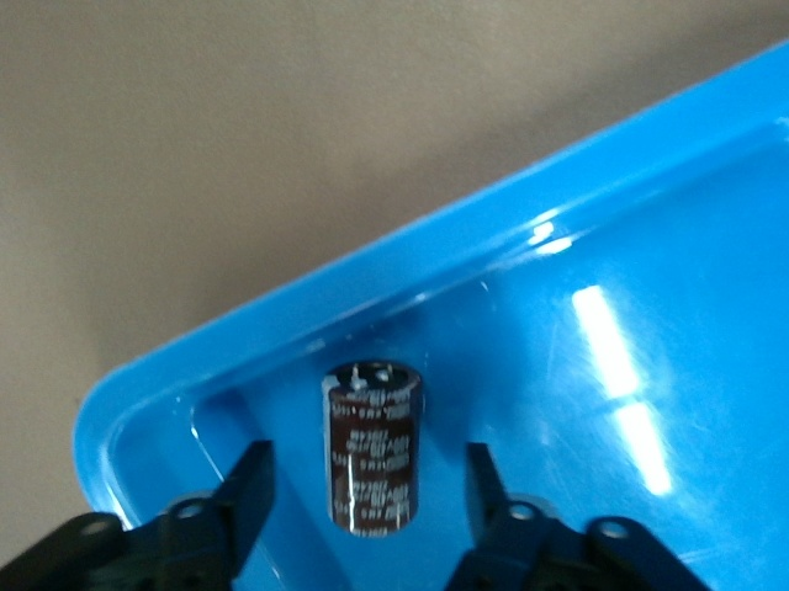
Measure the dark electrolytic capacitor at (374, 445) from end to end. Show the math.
Physical span ~ 4.9 cm
Opposite edges: (371, 362), (379, 536)
Apparent span = sqrt((379 - 371)**2 + (536 - 362)**2) = 174 px
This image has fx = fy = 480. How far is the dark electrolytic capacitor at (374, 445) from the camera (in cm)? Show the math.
Depth = focal length * physical span / apparent span = 480 * 4.9 / 174 = 13.5 cm
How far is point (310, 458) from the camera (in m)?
0.169
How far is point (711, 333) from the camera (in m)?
0.141
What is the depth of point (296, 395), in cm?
16.3
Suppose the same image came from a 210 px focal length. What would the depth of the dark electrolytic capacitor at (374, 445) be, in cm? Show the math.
Depth = focal length * physical span / apparent span = 210 * 4.9 / 174 = 5.9 cm
